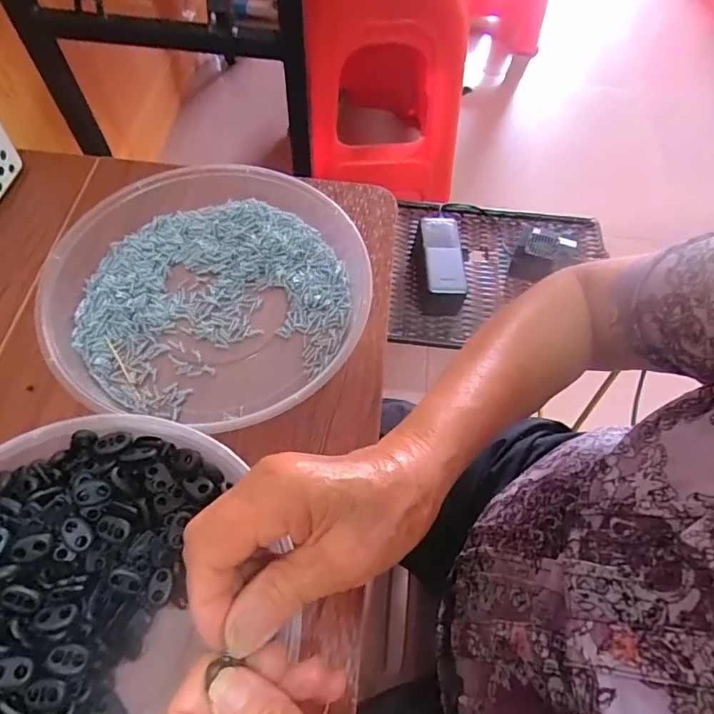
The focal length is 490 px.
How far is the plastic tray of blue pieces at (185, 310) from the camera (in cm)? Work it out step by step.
Edge pixels: (36, 299), (371, 299)
Actual size ≈ 26.1 cm
Apparent size = 371 − 36 = 335 px
Depth = focal length × actual size ÷ apparent size = 490 × 26.1 ÷ 335 = 38.2 cm
